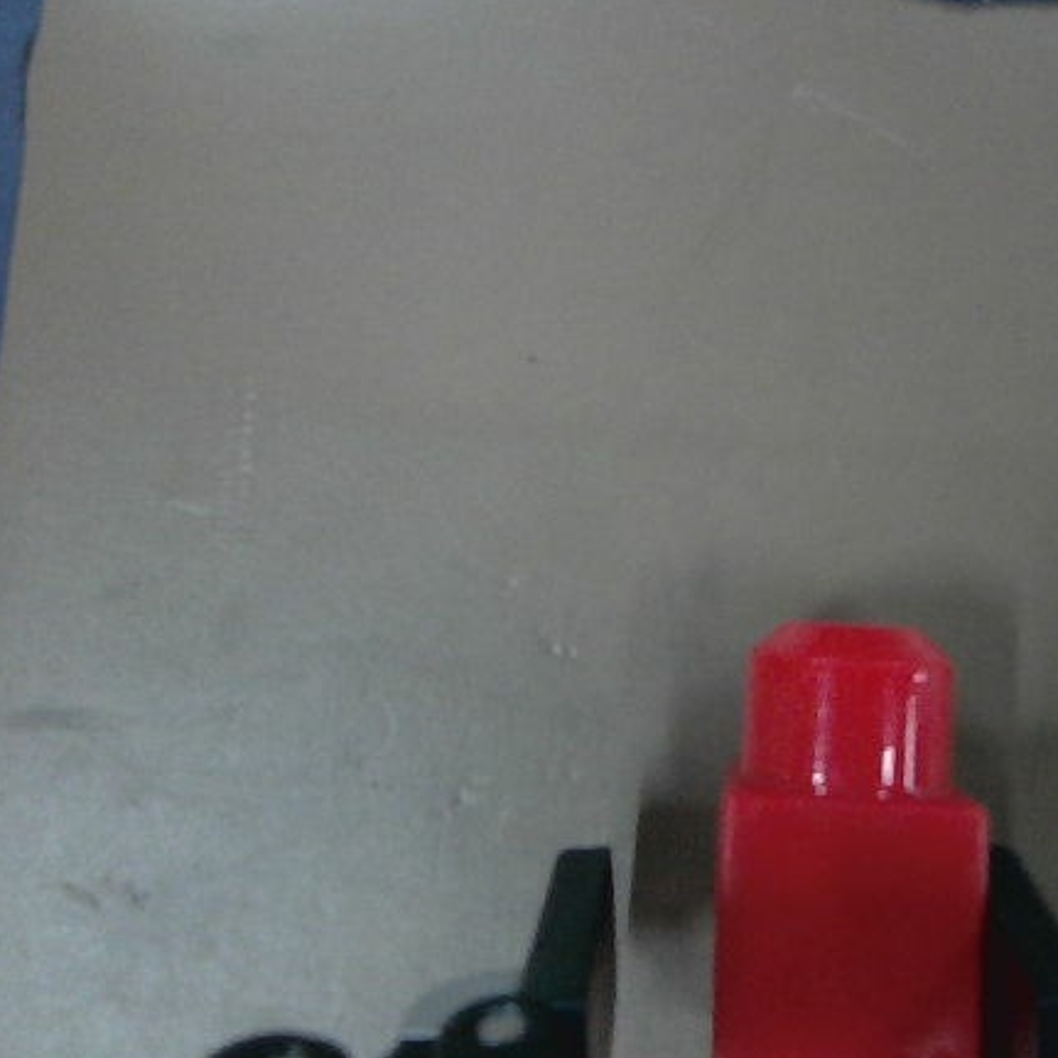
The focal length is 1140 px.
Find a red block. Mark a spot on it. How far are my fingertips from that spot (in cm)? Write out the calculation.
Where the fingertips would meet: pixel (783, 911), depth ≈ 16.0 cm
Red block: pixel (855, 855), depth ≈ 13.2 cm
Ahead = object depth − fingertip depth = 13.2 − 16.0 = -2.8 cm
Right of the fingertips ≈ 0.6 cm
Down from the fingertips ≈ -1.7 cm
Distance = √(ahead² + right² + down²) = √((-2.8)² + 0.6² + (-1.7)²) = 3.3 cm
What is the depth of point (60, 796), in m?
0.169
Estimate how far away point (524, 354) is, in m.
0.170
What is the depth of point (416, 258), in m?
0.171
